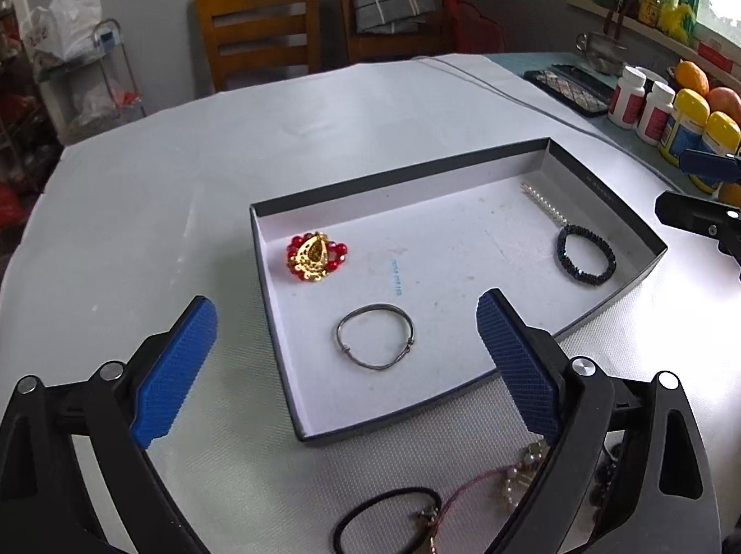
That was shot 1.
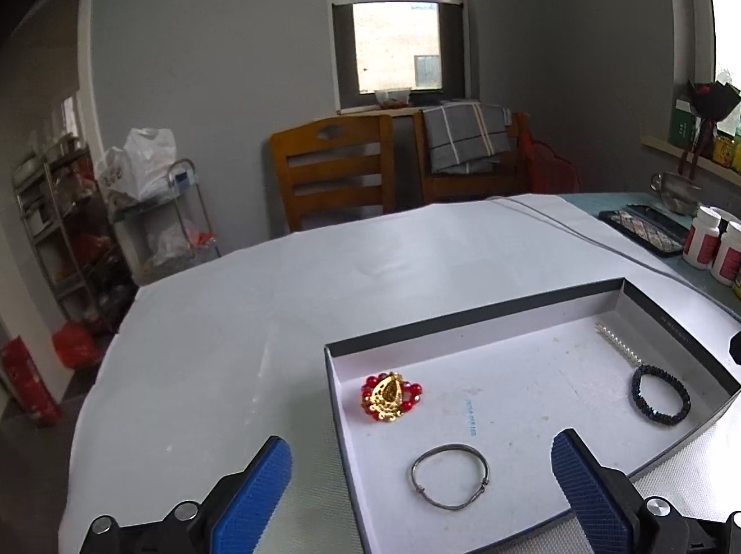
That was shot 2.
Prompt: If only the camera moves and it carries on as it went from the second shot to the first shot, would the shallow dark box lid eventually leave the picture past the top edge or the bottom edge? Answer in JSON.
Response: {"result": "the top edge"}

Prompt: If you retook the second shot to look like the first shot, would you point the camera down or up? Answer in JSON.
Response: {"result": "down"}

